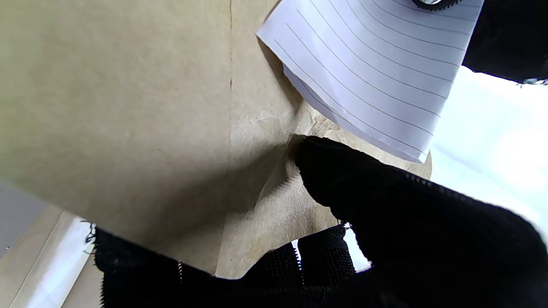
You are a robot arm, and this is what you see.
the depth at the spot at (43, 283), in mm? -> 403
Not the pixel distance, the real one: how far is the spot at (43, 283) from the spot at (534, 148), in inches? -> 49.1
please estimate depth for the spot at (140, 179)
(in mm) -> 62
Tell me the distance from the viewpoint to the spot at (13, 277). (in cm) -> 39.3
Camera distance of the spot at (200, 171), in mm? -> 73
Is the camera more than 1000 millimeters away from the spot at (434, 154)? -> no
